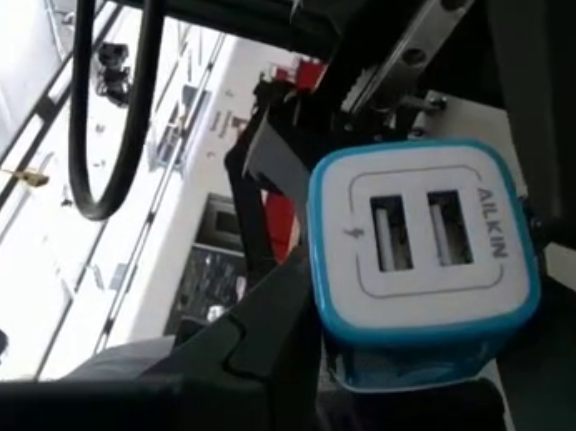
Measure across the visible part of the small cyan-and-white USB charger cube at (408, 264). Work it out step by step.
Actual size ~ 3.1 cm
Opposite edges: (314, 275), (532, 251)
Size in pixels = sqrt((532 - 314)**2 + (275 - 251)**2) = 219 px
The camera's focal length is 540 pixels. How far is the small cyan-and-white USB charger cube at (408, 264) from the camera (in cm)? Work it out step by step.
Depth = focal length * actual size / size in pixels = 540 * 3.1 / 219 = 7.6 cm
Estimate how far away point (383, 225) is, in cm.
8.0
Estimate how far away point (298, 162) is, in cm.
15.1
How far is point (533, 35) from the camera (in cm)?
6.9
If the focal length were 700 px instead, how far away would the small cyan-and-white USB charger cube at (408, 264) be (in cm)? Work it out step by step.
Depth = focal length * actual size / size in pixels = 700 * 3.1 / 219 = 9.9 cm
